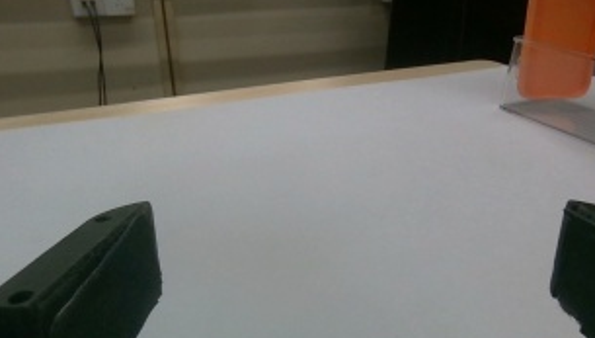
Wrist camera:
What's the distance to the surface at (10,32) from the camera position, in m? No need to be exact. About 1.21 m from the camera.
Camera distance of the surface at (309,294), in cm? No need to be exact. It's roughly 21 cm from the lens.
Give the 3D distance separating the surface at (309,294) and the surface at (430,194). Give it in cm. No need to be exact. Estimated: 13 cm.
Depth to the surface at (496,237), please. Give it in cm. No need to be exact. Close to 25 cm.
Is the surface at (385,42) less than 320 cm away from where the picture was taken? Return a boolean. True
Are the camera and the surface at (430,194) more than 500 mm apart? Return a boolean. False
